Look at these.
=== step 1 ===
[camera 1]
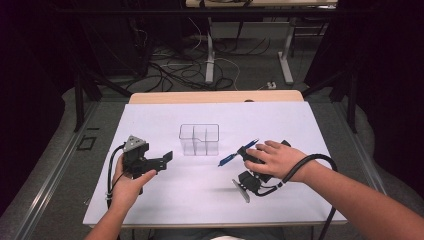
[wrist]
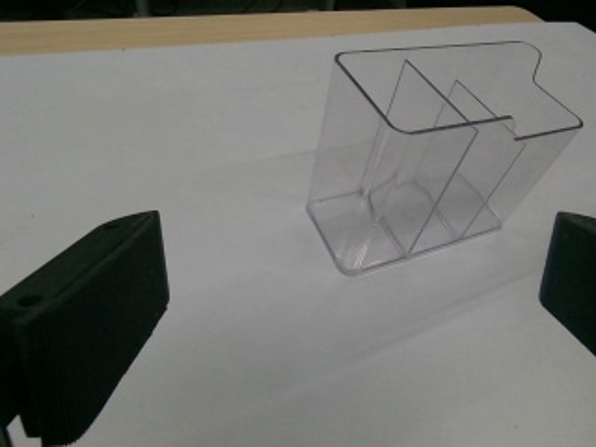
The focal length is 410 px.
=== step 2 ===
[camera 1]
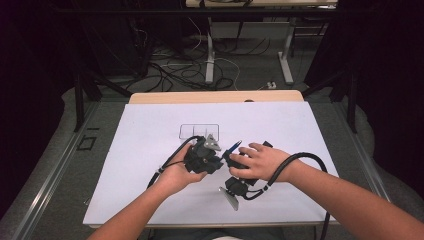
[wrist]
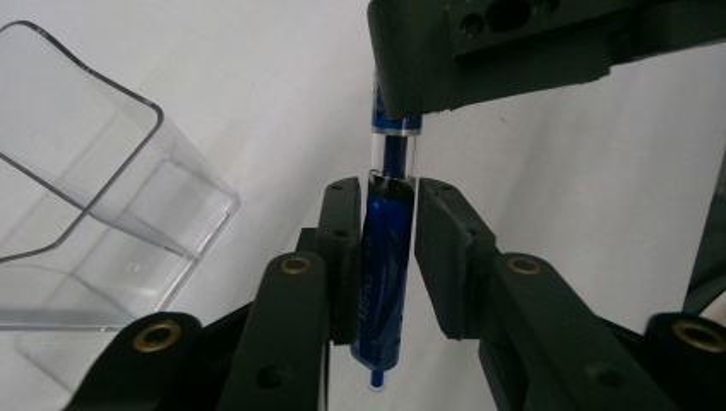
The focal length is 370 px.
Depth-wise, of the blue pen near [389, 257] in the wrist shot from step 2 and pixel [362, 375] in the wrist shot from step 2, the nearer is the blue pen near [389, 257] in the wrist shot from step 2.
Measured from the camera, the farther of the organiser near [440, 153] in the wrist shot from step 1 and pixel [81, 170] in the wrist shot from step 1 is pixel [81, 170] in the wrist shot from step 1.
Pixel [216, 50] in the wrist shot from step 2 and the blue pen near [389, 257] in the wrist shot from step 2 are 215 mm apart.
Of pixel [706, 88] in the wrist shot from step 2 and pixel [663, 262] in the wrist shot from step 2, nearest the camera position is pixel [663, 262] in the wrist shot from step 2.
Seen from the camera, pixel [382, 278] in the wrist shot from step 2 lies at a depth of 98 mm.
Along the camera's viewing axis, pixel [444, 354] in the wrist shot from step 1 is 205 mm out.
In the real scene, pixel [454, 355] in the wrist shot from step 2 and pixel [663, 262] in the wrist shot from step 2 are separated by 124 mm, point to point.
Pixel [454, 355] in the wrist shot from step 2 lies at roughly 184 mm from the camera.
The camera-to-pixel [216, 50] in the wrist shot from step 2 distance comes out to 245 mm.
